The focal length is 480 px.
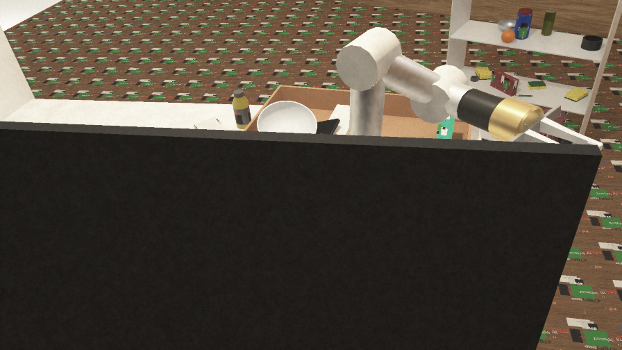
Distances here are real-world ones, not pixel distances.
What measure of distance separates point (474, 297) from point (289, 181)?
12.13 inches

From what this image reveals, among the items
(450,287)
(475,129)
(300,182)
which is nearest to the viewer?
(300,182)

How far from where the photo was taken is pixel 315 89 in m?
1.51

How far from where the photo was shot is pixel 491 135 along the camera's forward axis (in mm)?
792

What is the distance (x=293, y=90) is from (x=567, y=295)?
1428 millimetres

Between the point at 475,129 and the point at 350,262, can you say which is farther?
the point at 475,129

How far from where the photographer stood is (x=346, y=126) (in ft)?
4.32

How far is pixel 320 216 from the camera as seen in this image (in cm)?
63.5

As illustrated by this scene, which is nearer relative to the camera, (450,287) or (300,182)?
(300,182)

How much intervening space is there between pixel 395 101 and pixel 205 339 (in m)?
0.89

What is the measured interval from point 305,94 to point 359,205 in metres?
0.96

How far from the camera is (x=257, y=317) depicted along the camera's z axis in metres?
0.80

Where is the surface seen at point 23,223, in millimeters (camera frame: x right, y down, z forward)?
(-465, 79, 776)

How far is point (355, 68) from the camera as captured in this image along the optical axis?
79.1 centimetres

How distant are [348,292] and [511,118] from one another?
14.56 inches

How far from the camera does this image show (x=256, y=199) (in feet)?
2.10

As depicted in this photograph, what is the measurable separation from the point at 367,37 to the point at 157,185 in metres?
0.41

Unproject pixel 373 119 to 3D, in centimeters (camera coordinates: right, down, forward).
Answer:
(11.3, -9.9, 86.1)

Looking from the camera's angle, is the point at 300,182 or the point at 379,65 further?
the point at 379,65

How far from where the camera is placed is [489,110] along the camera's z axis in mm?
787

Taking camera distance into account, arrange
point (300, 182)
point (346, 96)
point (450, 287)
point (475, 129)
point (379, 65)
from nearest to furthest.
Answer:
point (300, 182)
point (450, 287)
point (379, 65)
point (475, 129)
point (346, 96)

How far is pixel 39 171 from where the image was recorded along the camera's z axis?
69.2 centimetres

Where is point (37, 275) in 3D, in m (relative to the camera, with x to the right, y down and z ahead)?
(-0.488, 0.179, 0.859)
